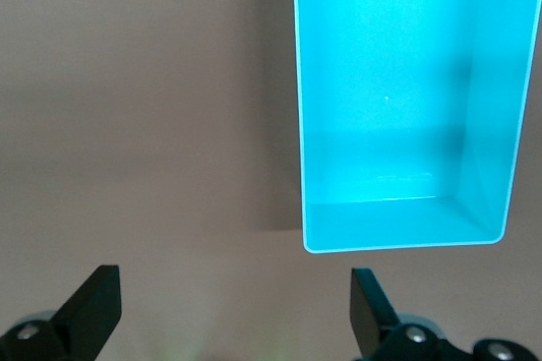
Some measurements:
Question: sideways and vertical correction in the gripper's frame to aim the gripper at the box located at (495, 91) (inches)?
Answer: 10.9 in to the right, then 3.0 in up

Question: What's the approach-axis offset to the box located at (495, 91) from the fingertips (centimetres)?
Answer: 29.2 cm

